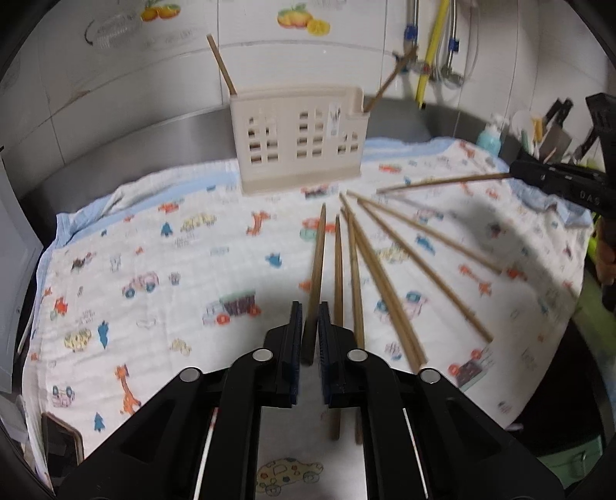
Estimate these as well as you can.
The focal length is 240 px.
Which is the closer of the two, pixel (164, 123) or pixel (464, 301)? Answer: pixel (464, 301)
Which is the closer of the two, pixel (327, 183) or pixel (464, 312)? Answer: pixel (464, 312)
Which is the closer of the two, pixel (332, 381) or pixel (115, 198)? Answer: pixel (332, 381)
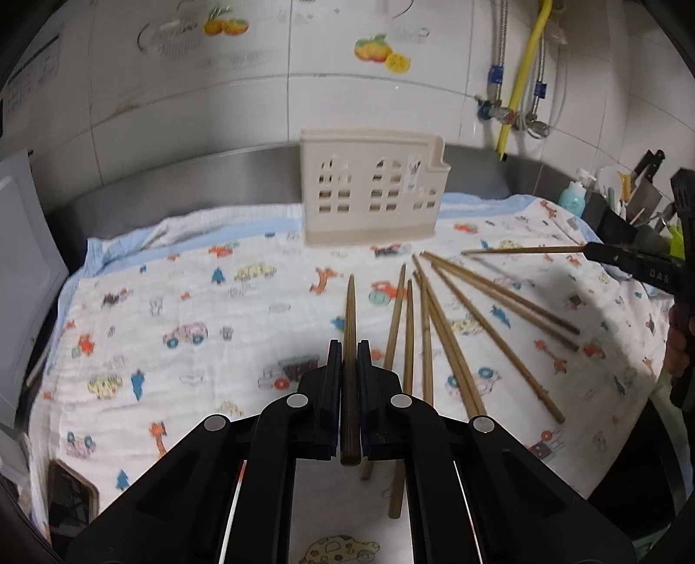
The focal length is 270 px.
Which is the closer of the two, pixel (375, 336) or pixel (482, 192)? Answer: pixel (375, 336)
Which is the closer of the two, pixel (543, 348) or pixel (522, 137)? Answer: pixel (543, 348)
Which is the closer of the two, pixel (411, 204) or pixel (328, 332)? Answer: pixel (328, 332)
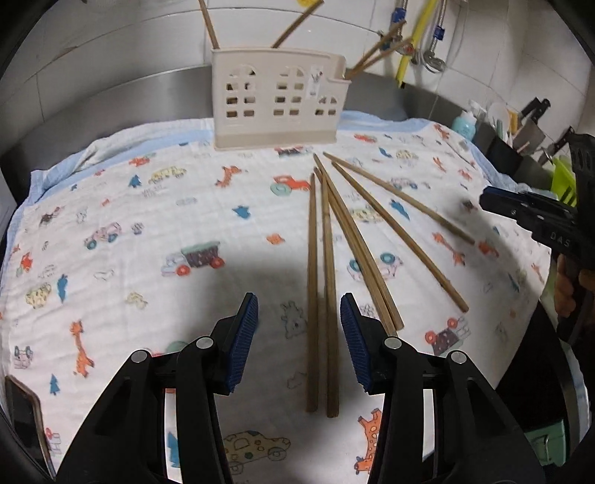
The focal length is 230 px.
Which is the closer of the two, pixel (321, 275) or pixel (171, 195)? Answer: pixel (321, 275)
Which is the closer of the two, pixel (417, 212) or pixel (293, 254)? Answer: pixel (293, 254)
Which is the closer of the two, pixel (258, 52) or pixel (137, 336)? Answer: pixel (137, 336)
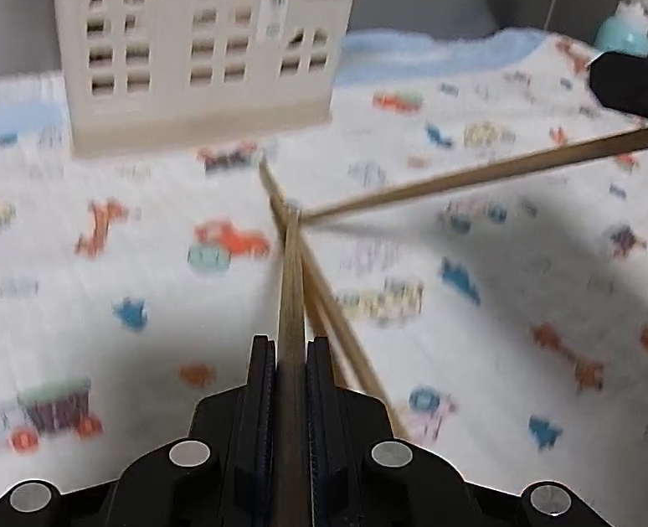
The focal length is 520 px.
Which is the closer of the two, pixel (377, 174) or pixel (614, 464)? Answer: pixel (614, 464)
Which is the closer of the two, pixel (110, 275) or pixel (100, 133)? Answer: pixel (110, 275)
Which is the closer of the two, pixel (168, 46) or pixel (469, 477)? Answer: pixel (469, 477)
